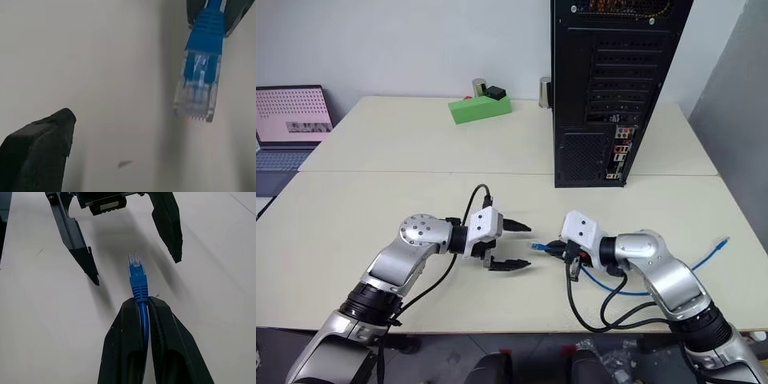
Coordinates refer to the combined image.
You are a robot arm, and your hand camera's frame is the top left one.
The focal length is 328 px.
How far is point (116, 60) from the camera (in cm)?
18.0
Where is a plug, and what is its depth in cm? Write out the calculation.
Location: (197, 78)
Edges: (183, 59), (220, 66)
Apparent span = √((220 − 183)² + (66 − 59)²) = 38 px
Real span ≈ 1.1 cm
Depth = focal length × real span / apparent span = 328 × 1.1 / 38 = 9.5 cm
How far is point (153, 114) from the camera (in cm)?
15.9
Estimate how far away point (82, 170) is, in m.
0.145
